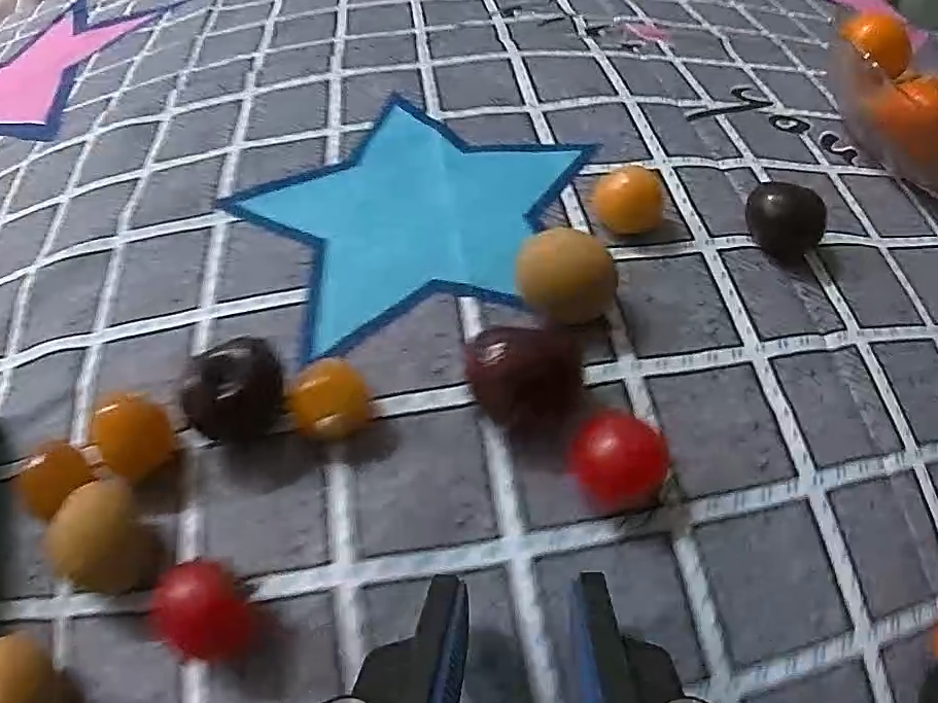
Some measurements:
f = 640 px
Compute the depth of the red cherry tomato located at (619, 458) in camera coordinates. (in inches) 5.4 inches
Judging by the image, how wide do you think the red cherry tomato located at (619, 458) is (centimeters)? 2.2 centimeters
